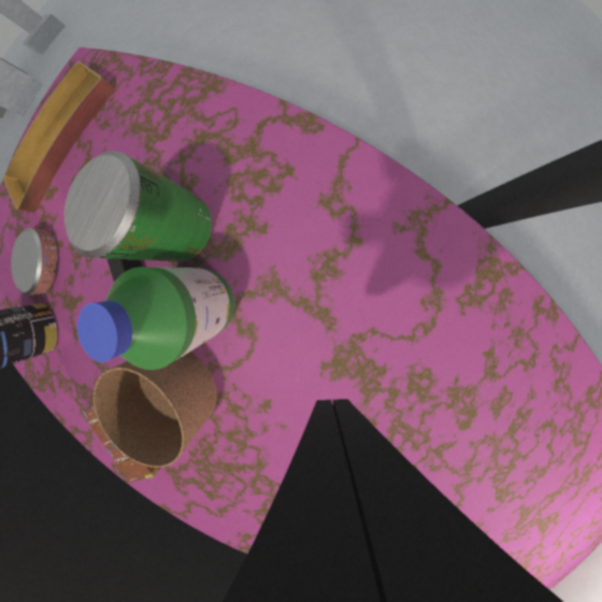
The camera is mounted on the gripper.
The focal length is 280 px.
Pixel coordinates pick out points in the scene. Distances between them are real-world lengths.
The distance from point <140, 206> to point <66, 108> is 14 inches.
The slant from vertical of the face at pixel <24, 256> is 90°.
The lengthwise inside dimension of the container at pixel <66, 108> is 8 inches.
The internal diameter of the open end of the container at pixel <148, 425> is 4 inches.
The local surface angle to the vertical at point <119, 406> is 0°.
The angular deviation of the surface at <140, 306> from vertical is 35°.
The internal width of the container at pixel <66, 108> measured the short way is 4 inches.
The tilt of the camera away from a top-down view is 7°.
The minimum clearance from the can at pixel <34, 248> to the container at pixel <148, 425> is 7 inches.
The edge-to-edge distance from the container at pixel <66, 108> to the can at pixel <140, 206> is 8 inches.
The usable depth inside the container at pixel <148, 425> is 3 inches.
